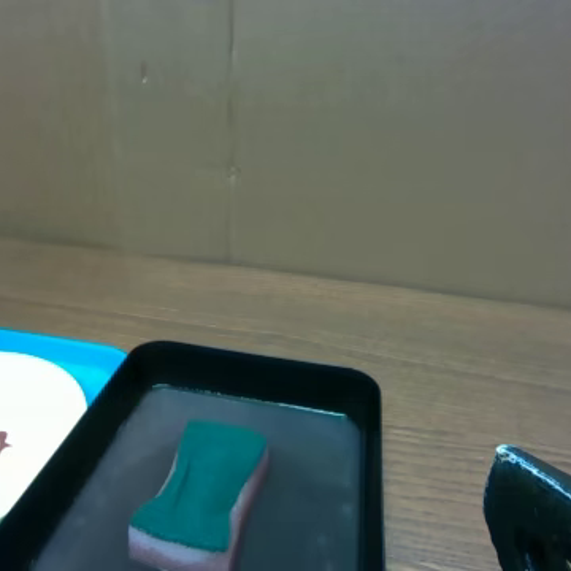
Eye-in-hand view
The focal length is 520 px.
Q1. Report the distance the black tray located at [310, 403] lies ahead of the fingertips along the gripper's heading. [cm] Round it.
A1. Around 25 cm

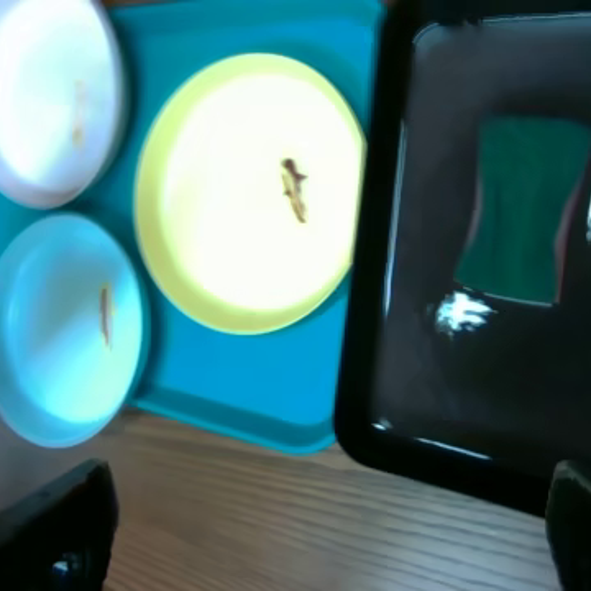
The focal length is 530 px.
Q2. Report the distance the plate located at [248, 164] lies ahead of the fingertips along the gripper's heading. [cm] Round it.
A2. Around 30 cm

